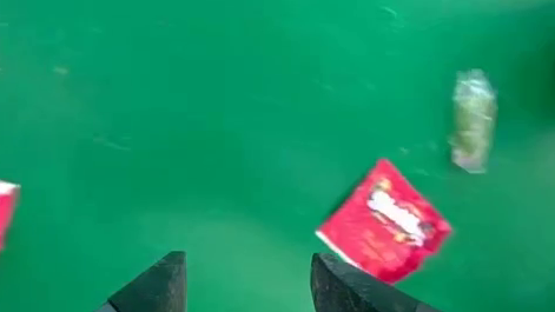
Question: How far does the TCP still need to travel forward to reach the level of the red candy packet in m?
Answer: 0.165 m forward.

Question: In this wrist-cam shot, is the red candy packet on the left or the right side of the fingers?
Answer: Confirmed: right.

